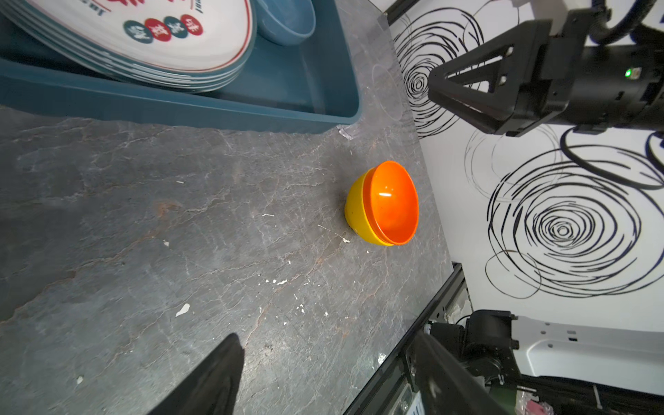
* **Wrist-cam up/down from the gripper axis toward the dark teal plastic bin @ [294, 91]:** up
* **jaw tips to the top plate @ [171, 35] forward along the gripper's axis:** 0.187m
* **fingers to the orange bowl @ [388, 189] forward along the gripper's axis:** 0.280m
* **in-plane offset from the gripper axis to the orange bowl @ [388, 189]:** 0.097m right, 0.049m down
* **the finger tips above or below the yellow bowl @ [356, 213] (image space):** below
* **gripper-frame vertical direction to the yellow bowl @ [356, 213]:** down
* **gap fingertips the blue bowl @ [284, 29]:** 0.325m
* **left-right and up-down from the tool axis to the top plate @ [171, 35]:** 0.136m left, 0.125m up
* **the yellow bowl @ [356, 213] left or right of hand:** right
